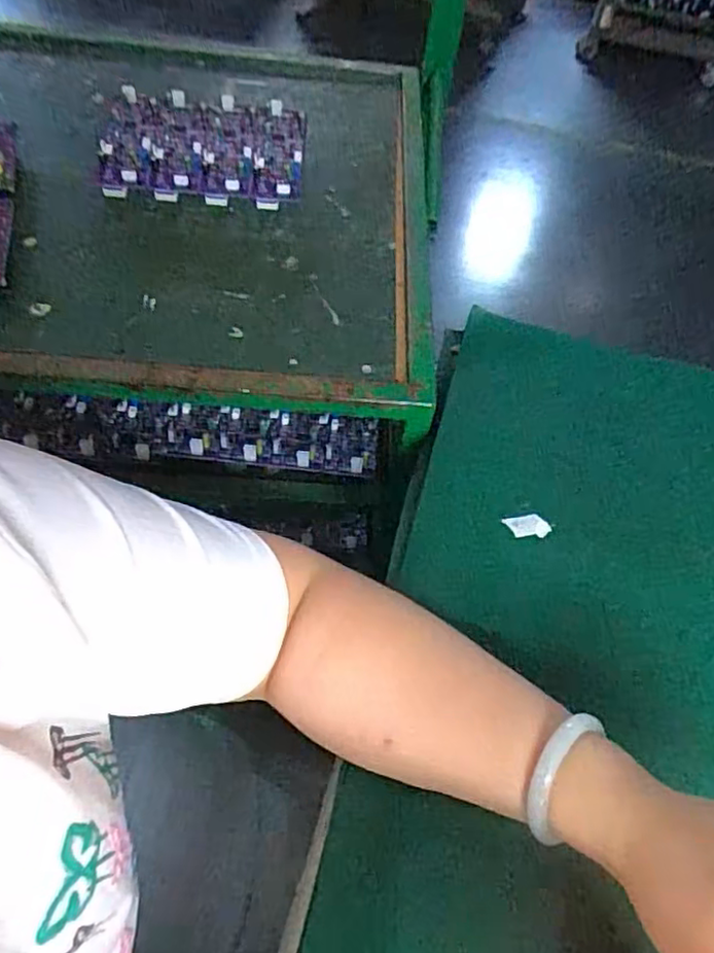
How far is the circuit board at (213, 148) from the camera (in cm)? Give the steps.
Edges: (96, 142), (303, 161)
Physical span ≈ 20.6 cm
Span in the image = √((303 − 96)² + (161 − 142)²) = 208 px
Focal length ≈ 660 px
Depth = focal length × physical span / span in the image = 660 × 20.6 / 208 = 65.4 cm
